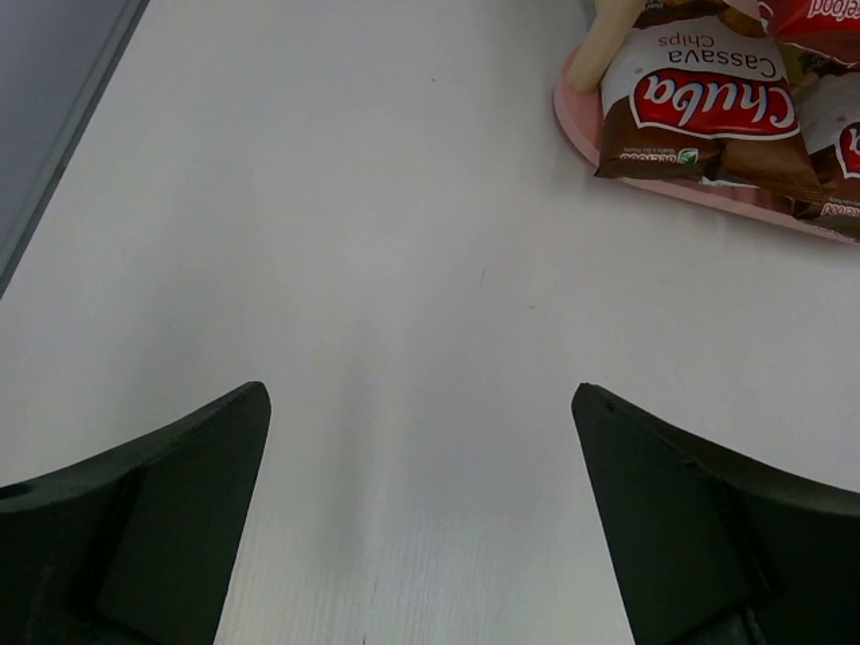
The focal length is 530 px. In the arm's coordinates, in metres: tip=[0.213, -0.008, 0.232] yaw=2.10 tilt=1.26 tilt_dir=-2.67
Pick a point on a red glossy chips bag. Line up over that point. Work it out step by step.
Red glossy chips bag: pixel (816, 26)
Where the gripper would land: (367, 478)
Error right in the picture: about 0.194 m
Error up in the picture: about 0.201 m
Picture right, in the arm's axes = (cos(yaw), sin(yaw)) = (cos(2.10), sin(2.10)) = (-0.505, 0.863)
Picture up, in the arm's axes = (-sin(yaw), cos(yaw)) = (-0.863, -0.505)
Move = error right * picture right + error up * picture up = 0.194 * (-0.505, 0.863) + 0.201 * (-0.863, -0.505) = (-0.271, 0.066) m
New position = tip + move = (0.213, -0.008) + (-0.271, 0.066) = (-0.058, 0.058) m
Distance to move = sqrt((-0.271)^2 + 0.066^2) = 0.279 m
Already lined up (within 0.02 m)? 0.279 >= 0.02, so no
